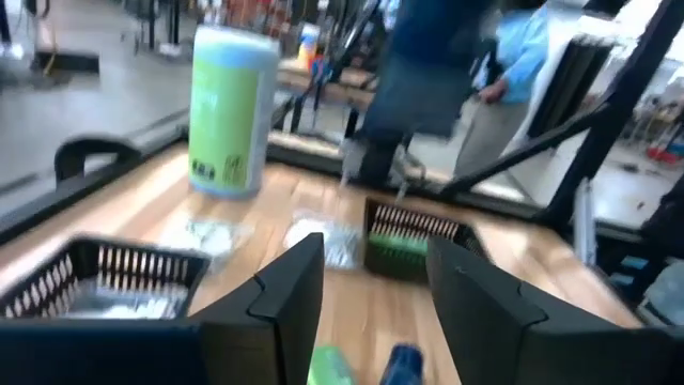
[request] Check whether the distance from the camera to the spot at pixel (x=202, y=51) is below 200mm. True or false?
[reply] False
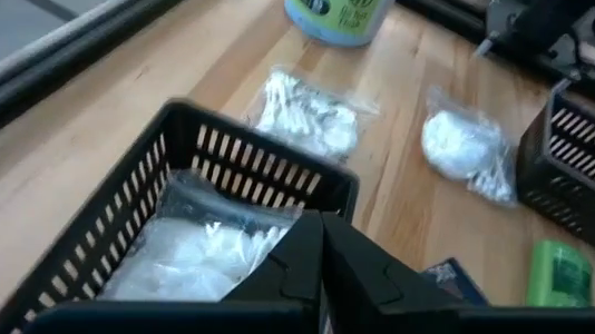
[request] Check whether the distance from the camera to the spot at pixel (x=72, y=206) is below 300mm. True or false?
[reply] True
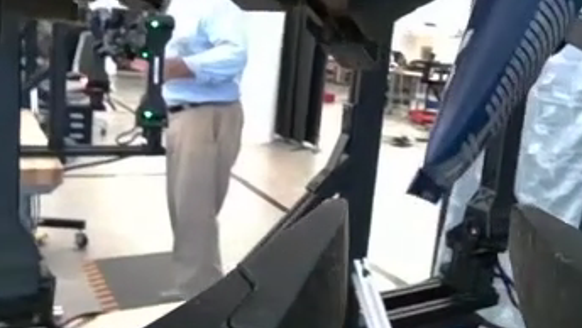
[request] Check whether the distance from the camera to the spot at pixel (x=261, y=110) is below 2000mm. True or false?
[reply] False
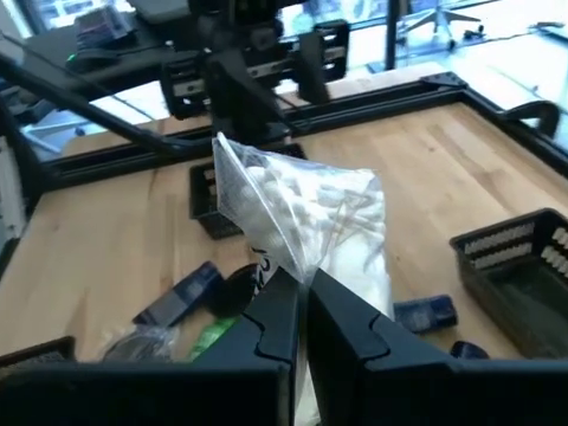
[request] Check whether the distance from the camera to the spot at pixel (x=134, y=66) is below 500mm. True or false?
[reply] False
